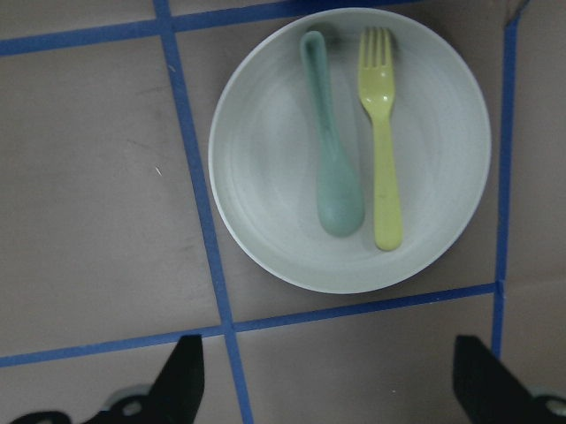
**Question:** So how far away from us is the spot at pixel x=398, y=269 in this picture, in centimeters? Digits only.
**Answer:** 33.6

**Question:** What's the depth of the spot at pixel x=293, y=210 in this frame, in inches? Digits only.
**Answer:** 12.6

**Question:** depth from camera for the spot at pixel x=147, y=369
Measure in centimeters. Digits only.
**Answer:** 35.7

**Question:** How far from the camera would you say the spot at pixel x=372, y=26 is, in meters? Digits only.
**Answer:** 0.269

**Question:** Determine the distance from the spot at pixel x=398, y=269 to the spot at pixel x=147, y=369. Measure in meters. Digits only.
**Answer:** 0.231

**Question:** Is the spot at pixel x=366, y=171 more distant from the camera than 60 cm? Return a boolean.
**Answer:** False

